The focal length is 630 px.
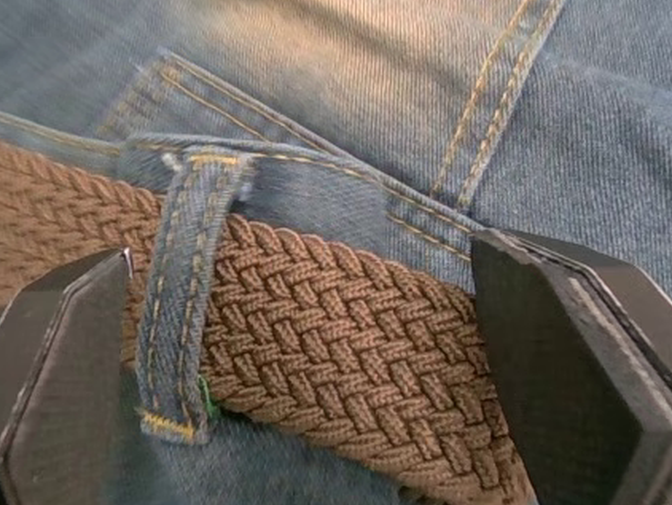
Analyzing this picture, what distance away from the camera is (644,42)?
0.137m

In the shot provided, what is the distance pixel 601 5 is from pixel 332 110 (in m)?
0.066

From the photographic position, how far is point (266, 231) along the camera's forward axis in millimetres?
102

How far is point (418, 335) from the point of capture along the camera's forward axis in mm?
98

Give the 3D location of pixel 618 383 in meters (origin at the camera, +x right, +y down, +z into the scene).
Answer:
(0.028, 0.013, 0.066)

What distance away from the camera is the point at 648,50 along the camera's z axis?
0.137 meters

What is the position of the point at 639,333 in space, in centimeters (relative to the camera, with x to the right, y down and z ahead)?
(3.2, 0.8, 7.0)

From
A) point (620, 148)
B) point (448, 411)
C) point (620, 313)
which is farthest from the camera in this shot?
point (620, 148)

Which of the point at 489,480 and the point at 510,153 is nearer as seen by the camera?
the point at 489,480

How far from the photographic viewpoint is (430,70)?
0.135 meters

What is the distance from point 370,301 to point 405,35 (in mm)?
70

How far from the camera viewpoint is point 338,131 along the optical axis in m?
0.135

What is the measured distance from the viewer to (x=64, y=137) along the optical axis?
12.3cm

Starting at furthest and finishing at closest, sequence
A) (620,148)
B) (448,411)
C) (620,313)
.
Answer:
(620,148)
(448,411)
(620,313)

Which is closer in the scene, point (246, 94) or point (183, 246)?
point (183, 246)

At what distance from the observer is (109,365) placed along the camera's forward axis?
3.40 inches

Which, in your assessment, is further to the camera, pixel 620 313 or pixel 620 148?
pixel 620 148

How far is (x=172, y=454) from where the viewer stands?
0.327 ft

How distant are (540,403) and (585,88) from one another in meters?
0.079

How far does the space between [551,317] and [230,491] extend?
2.22 inches

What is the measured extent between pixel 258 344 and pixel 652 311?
0.054 meters

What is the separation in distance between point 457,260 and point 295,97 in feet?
0.167

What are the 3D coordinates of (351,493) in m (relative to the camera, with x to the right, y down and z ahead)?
(0.002, 0.037, 0.100)
